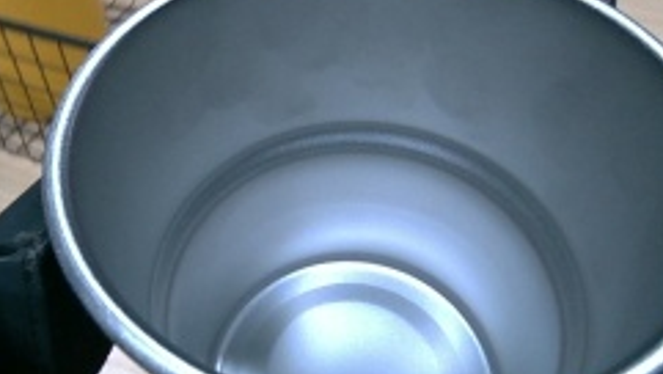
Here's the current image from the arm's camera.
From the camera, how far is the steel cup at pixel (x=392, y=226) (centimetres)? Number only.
12.0
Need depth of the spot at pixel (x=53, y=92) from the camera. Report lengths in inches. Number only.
10.7
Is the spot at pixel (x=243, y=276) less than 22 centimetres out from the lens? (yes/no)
yes
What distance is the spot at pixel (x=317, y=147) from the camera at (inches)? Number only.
4.3
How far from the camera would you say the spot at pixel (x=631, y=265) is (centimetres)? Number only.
8.0
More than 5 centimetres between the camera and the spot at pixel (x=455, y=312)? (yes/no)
yes
